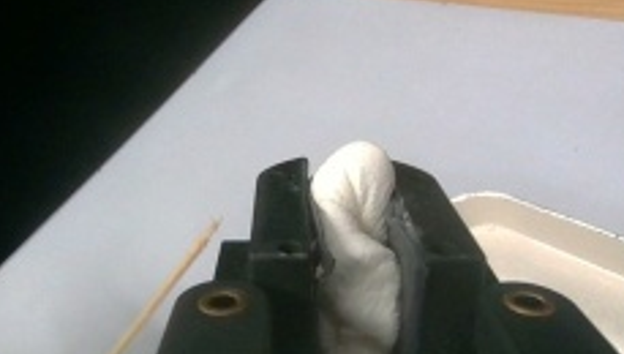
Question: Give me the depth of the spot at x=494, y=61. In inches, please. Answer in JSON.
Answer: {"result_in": 14.8}

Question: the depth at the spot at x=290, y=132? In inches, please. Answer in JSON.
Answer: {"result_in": 16.7}

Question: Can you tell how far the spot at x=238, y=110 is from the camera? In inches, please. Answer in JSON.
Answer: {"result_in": 18.6}

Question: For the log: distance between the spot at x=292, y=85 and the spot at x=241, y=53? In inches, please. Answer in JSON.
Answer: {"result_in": 3.7}

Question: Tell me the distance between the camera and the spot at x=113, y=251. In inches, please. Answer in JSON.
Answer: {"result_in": 16.9}

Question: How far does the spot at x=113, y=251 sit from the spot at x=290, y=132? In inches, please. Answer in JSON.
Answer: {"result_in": 6.2}

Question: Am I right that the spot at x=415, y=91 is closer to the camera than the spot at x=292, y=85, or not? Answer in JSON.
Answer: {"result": true}

